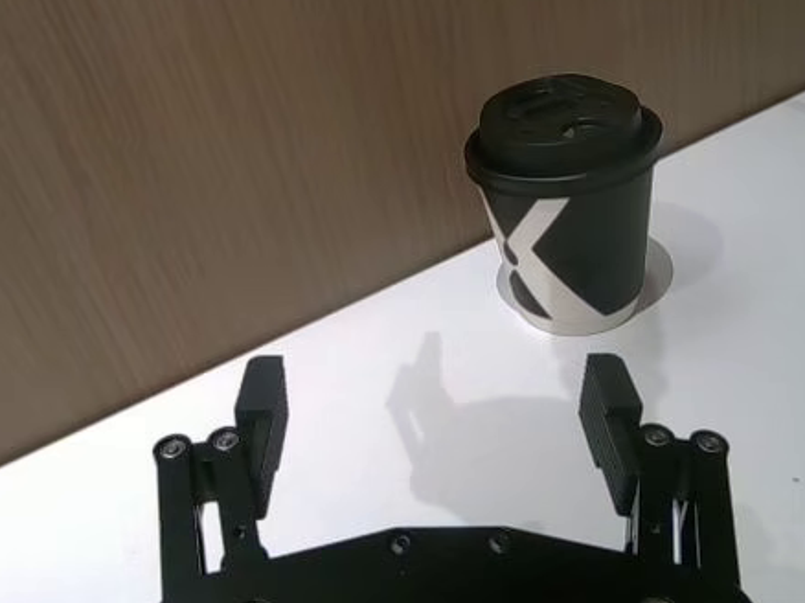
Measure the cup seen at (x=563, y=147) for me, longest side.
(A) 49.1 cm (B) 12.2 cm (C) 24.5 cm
B
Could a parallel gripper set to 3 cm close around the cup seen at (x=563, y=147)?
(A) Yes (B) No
B
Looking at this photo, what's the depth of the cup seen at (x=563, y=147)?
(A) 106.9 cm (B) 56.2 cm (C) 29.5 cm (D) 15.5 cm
C
